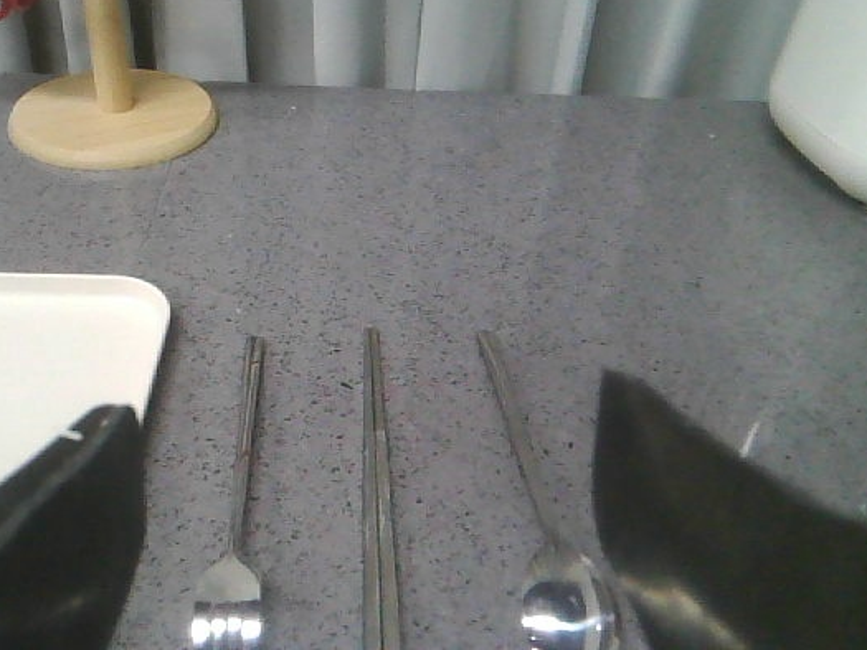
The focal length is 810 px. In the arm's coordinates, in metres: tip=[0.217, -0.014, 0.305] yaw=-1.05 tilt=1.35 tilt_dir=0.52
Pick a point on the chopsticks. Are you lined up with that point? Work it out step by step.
Chopsticks: at (377, 503)
Spot straight below the gripper: below the image
Offset right in the image ≈ 0.005 m
Offset up in the image ≈ 0.145 m
Image right, in the arm's axes = (cos(yaw), sin(yaw)) = (cos(-1.05), sin(-1.05)) = (0.498, -0.867)
Image up, in the arm's axes = (-sin(yaw), cos(yaw)) = (0.867, 0.498)
Move = offset right × image right + offset up × image up = 0.005 × (0.498, -0.867) + 0.145 × (0.867, 0.498) = (0.128, 0.068) m
New position = tip + move = (0.217, -0.014) + (0.128, 0.068) = (0.345, 0.054) m
Distance to move = √(0.128² + 0.068²) = 0.145 m
Lined up (within 0.02 m)? 0.145 ≥ 0.02, so no
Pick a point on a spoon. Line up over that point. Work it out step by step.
Spoon: at (539, 510)
Spot straight below the gripper: below the image
Offset right in the image ≈ 0.074 m
Offset up in the image ≈ 0.147 m
Image right, in the arm's axes = (cos(yaw), sin(yaw)) = (cos(-1.05), sin(-1.05)) = (0.498, -0.867)
Image up, in the arm's axes = (-sin(yaw), cos(yaw)) = (0.867, 0.498)
Move = offset right × image right + offset up × image up = 0.074 × (0.498, -0.867) + 0.147 × (0.867, 0.498) = (0.164, 0.009) m
New position = tip + move = (0.217, -0.014) + (0.164, 0.009) = (0.381, -0.005) m
Distance to move = √(0.164² + 0.009²) = 0.164 m
Lined up before moving (within 0.02 m)? 0.164 ≥ 0.02, so no
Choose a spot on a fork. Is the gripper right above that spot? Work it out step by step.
Fork: at (238, 510)
Spot straight below the gripper: below the image
Offset right in the image ≈ -0.054 m
Offset up in the image ≈ 0.139 m
Image right, in the arm's axes = (cos(yaw), sin(yaw)) = (cos(-1.05), sin(-1.05)) = (0.498, -0.867)
Image up, in the arm's axes = (-sin(yaw), cos(yaw)) = (0.867, 0.498)
Move = offset right × image right + offset up × image up = -0.054 × (0.498, -0.867) + 0.139 × (0.867, 0.498) = (0.094, 0.116) m
New position = tip + move = (0.217, -0.014) + (0.094, 0.116) = (0.311, 0.102) m
Distance to move = √(0.094² + 0.116²) = 0.149 m
Lined up (within 0.02 m)? 0.149 ≥ 0.02, so no
